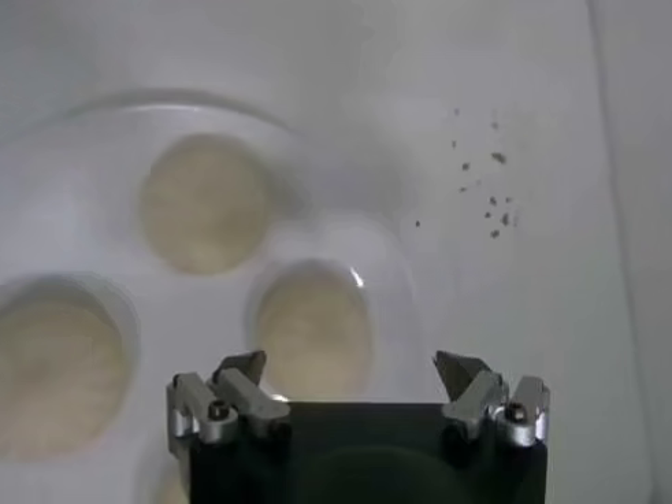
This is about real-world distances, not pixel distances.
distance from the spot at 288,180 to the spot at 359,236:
6.5 cm
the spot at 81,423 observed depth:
25.9 cm
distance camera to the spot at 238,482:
12.6 cm
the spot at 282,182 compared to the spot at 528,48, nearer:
the spot at 282,182
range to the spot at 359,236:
33.1 cm
